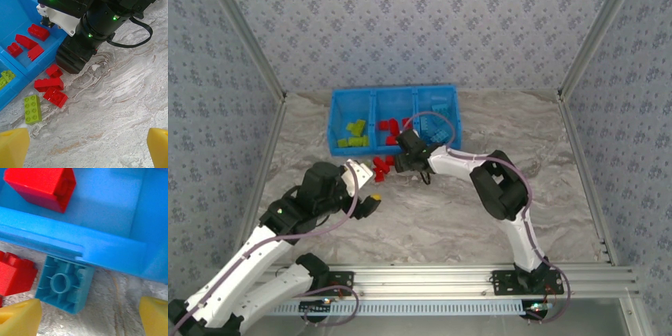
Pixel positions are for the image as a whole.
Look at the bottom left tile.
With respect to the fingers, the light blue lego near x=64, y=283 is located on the left.
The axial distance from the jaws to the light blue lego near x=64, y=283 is 12 mm.
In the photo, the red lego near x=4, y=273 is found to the left of the gripper.
